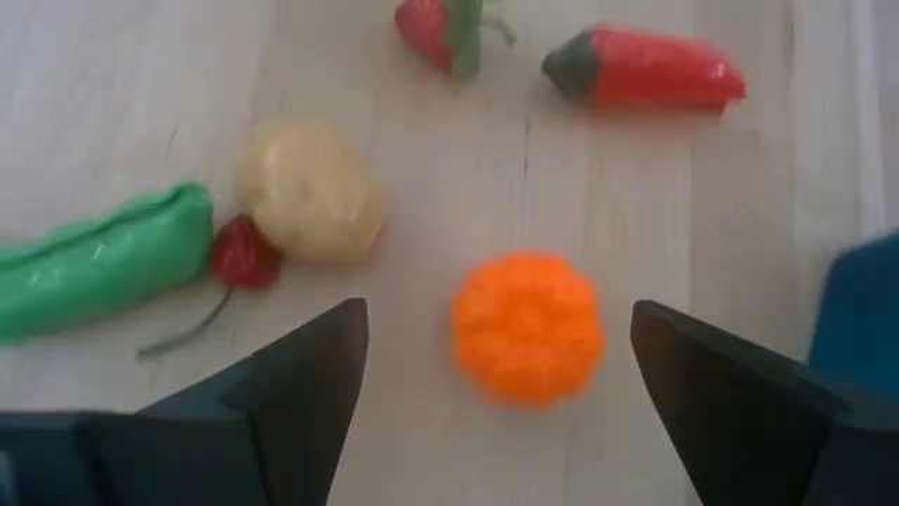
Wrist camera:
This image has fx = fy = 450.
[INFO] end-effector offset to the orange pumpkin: 0.6 inches to the right, 0.9 inches down, 1.0 inches forward
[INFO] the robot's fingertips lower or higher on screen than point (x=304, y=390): Higher
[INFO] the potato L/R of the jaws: Left
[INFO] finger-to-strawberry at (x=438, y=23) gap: 4.9 inches
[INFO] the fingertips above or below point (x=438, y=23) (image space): Below
